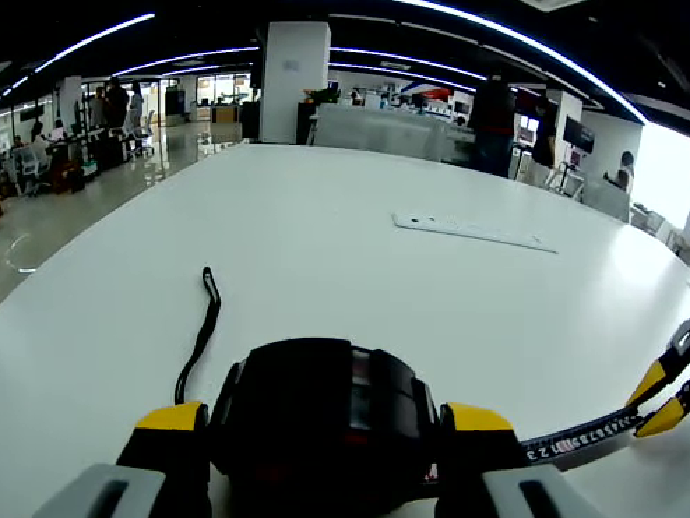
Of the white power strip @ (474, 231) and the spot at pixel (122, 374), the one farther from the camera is the white power strip @ (474, 231).
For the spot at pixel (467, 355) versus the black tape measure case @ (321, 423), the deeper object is the spot at pixel (467, 355).
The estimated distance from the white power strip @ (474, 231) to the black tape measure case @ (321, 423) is 41.4 centimeters.
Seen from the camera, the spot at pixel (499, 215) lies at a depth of 51.3 centimeters.
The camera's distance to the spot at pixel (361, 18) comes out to 380.7 centimeters.
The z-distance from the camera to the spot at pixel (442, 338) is 21.6 centimeters.
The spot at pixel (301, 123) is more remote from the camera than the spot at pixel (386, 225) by 401.9 centimeters.
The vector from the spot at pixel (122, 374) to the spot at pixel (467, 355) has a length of 24.9 centimeters.
